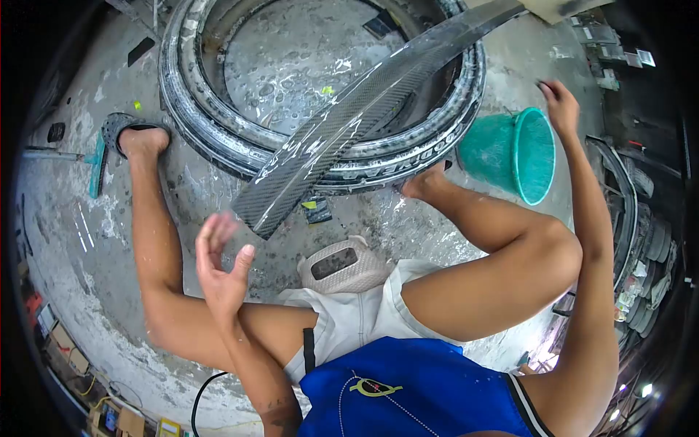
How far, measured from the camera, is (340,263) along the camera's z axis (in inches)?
25.89

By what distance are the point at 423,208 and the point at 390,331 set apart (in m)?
0.435

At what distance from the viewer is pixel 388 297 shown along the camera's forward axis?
1.346 ft

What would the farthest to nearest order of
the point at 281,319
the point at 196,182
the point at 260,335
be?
the point at 196,182, the point at 281,319, the point at 260,335

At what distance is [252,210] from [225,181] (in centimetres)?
29.6

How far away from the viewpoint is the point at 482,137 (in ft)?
1.686

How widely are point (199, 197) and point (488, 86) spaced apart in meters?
1.001

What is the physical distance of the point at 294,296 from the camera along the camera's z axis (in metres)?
0.466

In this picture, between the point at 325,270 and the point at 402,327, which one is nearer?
the point at 402,327

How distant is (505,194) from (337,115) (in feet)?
2.766

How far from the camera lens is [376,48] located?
473 mm

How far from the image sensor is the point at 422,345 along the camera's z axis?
1.092 feet

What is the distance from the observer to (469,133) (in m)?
0.547

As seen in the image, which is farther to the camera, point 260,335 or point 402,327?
point 402,327

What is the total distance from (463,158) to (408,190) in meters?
0.241

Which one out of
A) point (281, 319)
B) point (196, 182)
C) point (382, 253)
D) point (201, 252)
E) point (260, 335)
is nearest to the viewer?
point (201, 252)

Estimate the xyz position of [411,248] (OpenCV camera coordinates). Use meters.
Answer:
(0.175, 0.063, 0.717)

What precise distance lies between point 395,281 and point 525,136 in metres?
0.627

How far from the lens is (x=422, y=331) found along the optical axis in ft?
1.229

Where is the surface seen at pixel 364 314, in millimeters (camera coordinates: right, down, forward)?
(12, 160, 403)

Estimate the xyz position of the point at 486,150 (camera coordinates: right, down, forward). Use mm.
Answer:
(350, -216, 511)

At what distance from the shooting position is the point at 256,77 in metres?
0.424

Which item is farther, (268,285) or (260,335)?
(268,285)
